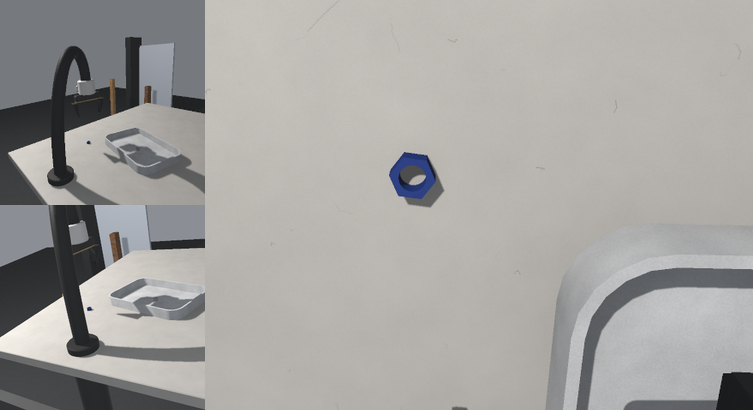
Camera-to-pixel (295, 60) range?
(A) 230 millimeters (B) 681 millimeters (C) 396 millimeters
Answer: (A)
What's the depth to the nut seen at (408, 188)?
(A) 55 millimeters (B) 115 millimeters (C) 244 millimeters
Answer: (C)
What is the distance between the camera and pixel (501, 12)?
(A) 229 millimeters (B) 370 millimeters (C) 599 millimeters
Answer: (A)
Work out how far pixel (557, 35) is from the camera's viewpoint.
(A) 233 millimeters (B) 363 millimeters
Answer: (A)
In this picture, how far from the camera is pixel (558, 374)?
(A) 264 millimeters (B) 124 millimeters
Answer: (A)
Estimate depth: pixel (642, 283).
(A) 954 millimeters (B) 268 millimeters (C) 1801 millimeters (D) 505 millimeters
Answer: (B)
